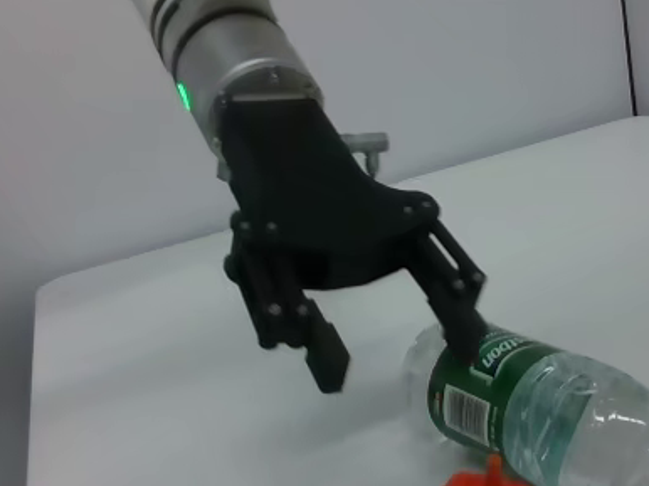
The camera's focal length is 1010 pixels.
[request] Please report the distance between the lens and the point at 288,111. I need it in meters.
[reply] 0.437 m
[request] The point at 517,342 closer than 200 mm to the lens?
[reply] no
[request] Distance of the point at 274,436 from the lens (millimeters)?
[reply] 554 mm
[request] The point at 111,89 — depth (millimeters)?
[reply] 877 mm
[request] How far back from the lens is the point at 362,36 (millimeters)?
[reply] 924 mm
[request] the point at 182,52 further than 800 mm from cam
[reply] no
